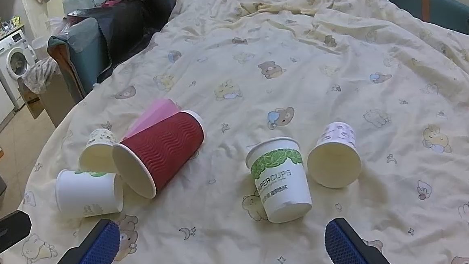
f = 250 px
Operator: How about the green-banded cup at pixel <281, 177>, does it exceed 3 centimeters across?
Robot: Yes.
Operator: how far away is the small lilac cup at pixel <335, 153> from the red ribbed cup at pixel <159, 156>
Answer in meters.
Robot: Approximately 0.219 meters.
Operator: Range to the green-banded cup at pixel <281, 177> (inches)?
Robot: Approximately 10.5 inches.
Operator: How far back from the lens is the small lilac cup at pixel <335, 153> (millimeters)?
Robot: Approximately 282 millimeters.
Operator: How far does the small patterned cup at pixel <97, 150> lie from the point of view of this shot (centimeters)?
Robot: Approximately 33.2 centimeters.
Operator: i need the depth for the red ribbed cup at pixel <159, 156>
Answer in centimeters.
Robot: Approximately 31.3 centimeters.
